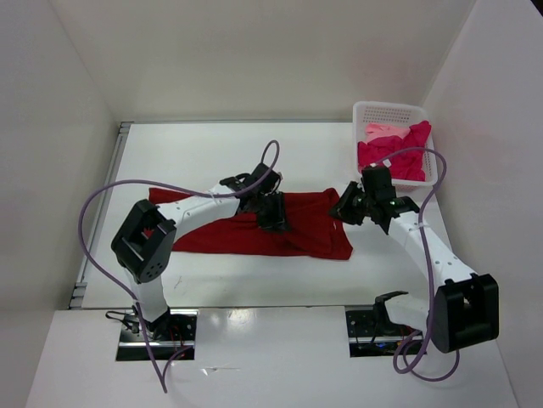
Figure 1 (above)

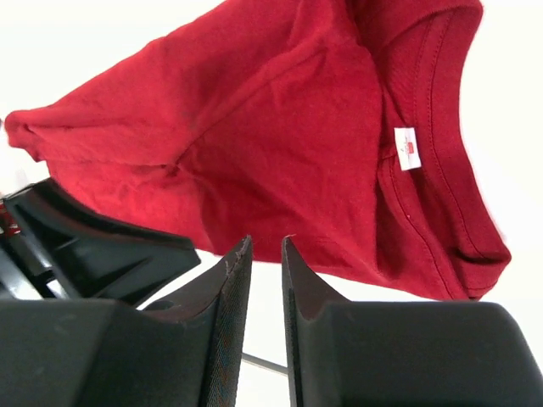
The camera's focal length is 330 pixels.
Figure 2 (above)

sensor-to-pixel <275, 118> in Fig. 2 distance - 0.252 m
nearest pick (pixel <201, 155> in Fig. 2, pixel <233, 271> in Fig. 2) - pixel <233, 271> in Fig. 2
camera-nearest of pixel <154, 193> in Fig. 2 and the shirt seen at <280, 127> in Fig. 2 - the shirt seen at <280, 127> in Fig. 2
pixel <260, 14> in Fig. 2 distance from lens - 0.221 m
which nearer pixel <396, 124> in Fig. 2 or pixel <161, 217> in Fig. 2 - pixel <396, 124> in Fig. 2
